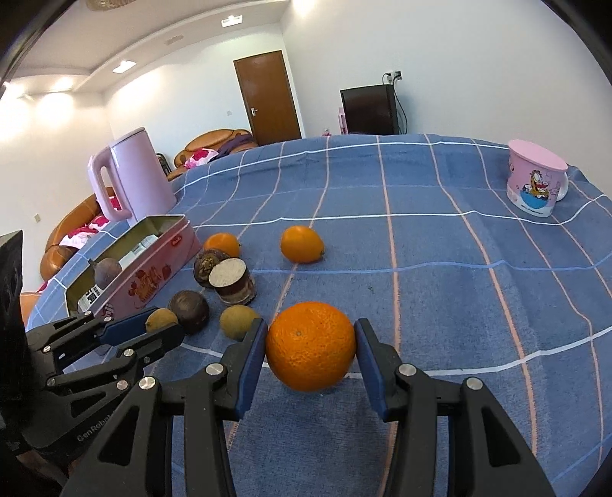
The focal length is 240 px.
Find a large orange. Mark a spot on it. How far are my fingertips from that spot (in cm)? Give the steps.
Where the fingertips would meet: at (310, 327), depth ~ 12.9 cm
Large orange: at (311, 346), depth ~ 9.8 cm
Ahead = object depth - fingertip depth = 9.8 - 12.9 = -3.1 cm
Right of the fingertips ~ 0.0 cm
Down from the fingertips ~ 0.0 cm
Total distance = sqrt(ahead**2 + right**2 + down**2) = sqrt((-3.1)**2 + 0.0**2 + 0.0**2) = 3.1 cm
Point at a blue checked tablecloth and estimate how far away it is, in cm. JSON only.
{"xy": [440, 306], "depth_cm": 14.7}
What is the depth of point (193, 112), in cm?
314.8
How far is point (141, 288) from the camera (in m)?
0.212
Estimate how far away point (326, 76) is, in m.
2.144
